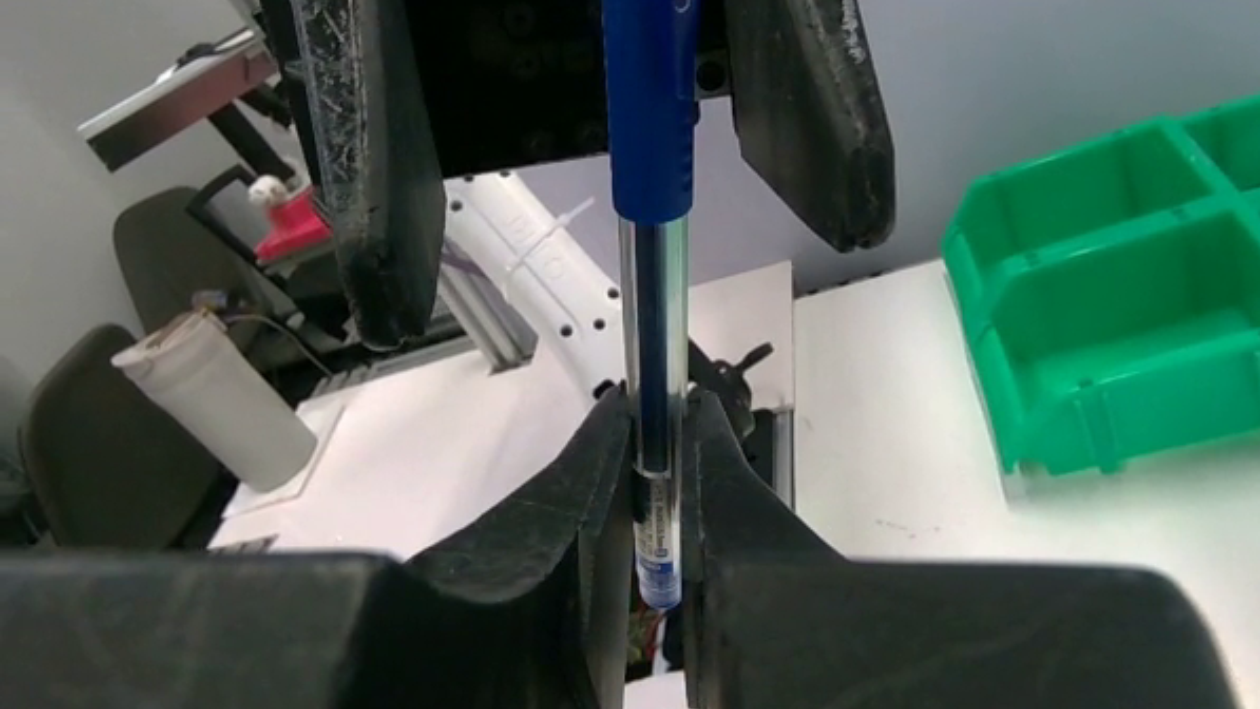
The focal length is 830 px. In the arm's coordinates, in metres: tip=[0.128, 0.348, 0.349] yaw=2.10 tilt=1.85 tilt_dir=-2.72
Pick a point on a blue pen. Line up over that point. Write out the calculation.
Blue pen: at (651, 79)
Going straight down, the gripper lands at: (661, 410)
Offset right in the picture ≈ 0.027 m
Offset up in the picture ≈ -0.024 m, ignoring height (the point only appears above the landing spot because of the viewpoint)
Picture right, in the arm's axes = (cos(yaw), sin(yaw)) = (cos(2.10), sin(2.10)) = (-0.505, 0.863)
Picture up, in the arm's axes = (-sin(yaw), cos(yaw)) = (-0.863, -0.505)
Move = offset right × picture right + offset up × picture up = 0.027 × (-0.505, 0.863) + (-0.024) × (-0.863, -0.505) = (0.007, 0.035) m
Target = tip + move = (0.128, 0.348) + (0.007, 0.035) = (0.135, 0.383) m
Distance to move = √(0.007² + 0.035²) = 0.036 m
Lined up before moving (within 0.02 m)? 0.036 ≥ 0.02, so no
